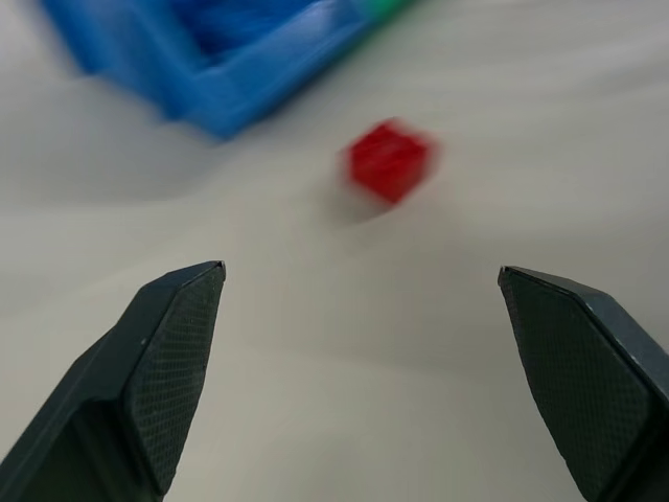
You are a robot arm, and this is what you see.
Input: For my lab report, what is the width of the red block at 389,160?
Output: 0.037 m.
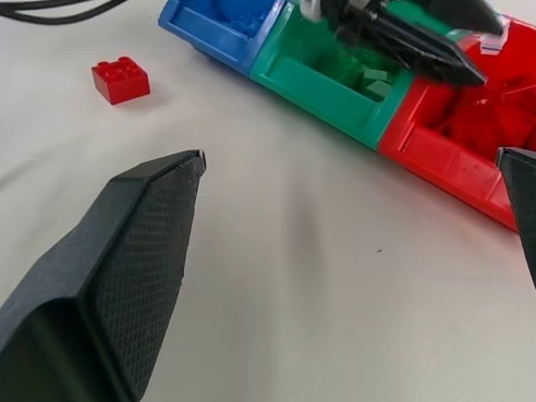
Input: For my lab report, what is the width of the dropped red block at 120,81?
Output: 0.040 m.
